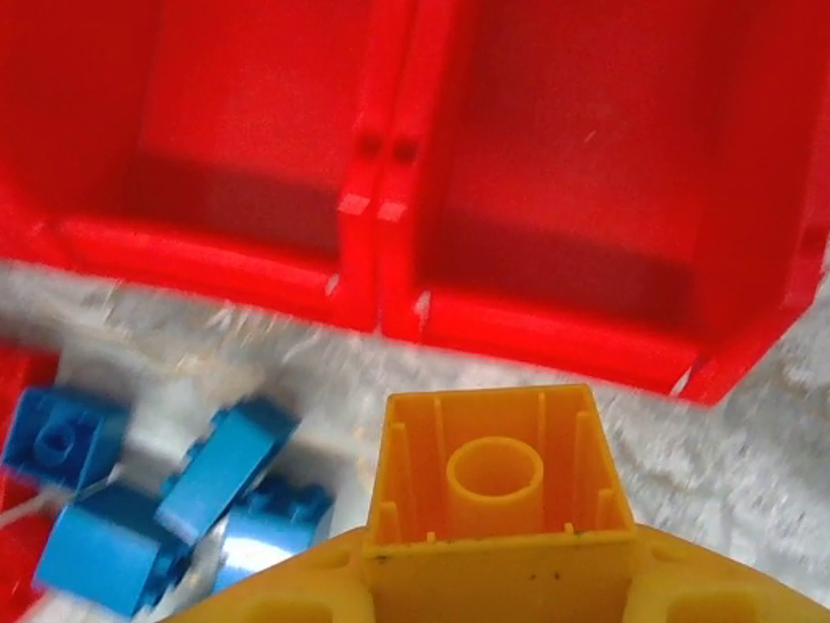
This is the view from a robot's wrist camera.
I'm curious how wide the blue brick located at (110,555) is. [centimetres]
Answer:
5 cm or so.
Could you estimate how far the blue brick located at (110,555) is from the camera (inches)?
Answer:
About 9 in from the camera.
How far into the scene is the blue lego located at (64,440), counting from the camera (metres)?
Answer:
Roughly 0.23 m from the viewpoint.
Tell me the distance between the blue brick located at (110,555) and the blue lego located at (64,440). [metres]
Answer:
Estimated: 0.05 m.
